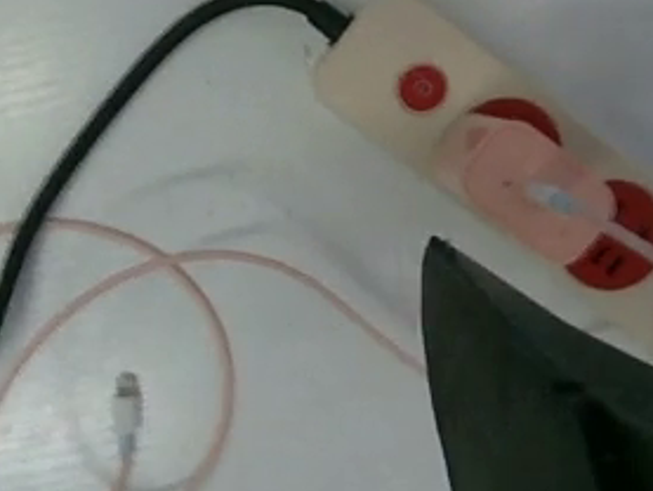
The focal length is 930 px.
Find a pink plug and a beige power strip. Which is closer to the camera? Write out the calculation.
Pink plug: at (489, 156), depth ~ 25.8 cm
Beige power strip: at (401, 74), depth ~ 30.5 cm
Depths: 25.8 < 30.5
Closer: pink plug
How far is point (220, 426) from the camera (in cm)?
34.6
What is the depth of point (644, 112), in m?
0.332
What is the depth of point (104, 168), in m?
0.340
